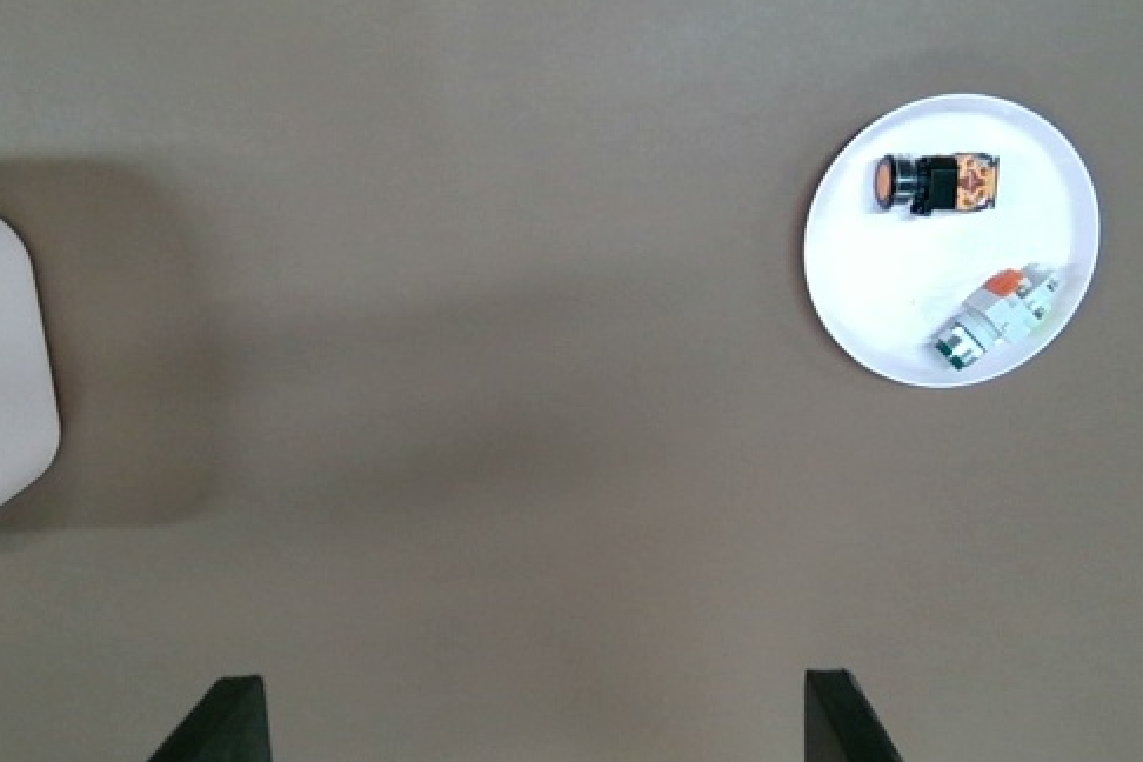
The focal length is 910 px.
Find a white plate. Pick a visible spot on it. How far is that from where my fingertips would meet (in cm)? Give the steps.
Where the fingertips would meet: pixel (535, 690), depth ≈ 16.4 cm
White plate: pixel (890, 273), depth ≈ 59.1 cm
Ahead = object depth − fingertip depth = 59.1 − 16.4 = 42.7 cm
Right of the fingertips ≈ 20.2 cm
Down from the fingertips ≈ -11.5 cm
Total distance = √(ahead² + right² + down²) = √(42.7² + 20.2² + (-11.5)²) = 48.6 cm
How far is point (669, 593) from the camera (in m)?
0.651
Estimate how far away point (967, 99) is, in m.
0.559
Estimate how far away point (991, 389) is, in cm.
61.1
